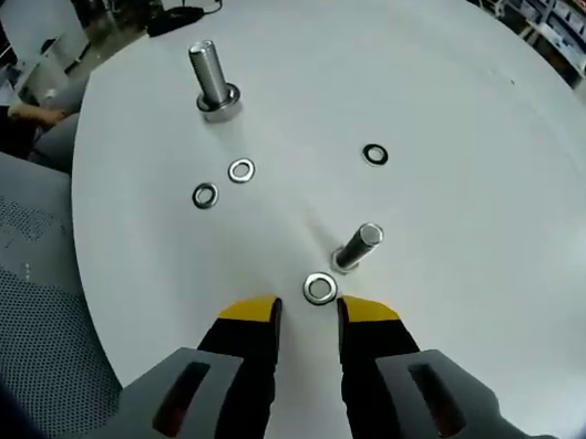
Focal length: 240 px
Input: Depth of the white table at (461, 97) from the viewer?
Output: 7.8 inches
Input: Am I right that the washer at (319, 288) is wider than 2 inches? Reply YES or NO.
Output: NO
Input: In terms of depth, which comes first from the camera: the washer at (319, 288) or the short threaded stud at (358, 247)?
Output: The short threaded stud
Input: How far apart, point to point, are the short threaded stud at (358, 247) and the white table at (461, 97)?
Output: 9.1 inches
Input: Depth estimate for the taller stud at (212, 73), please.
Output: 5.5 inches
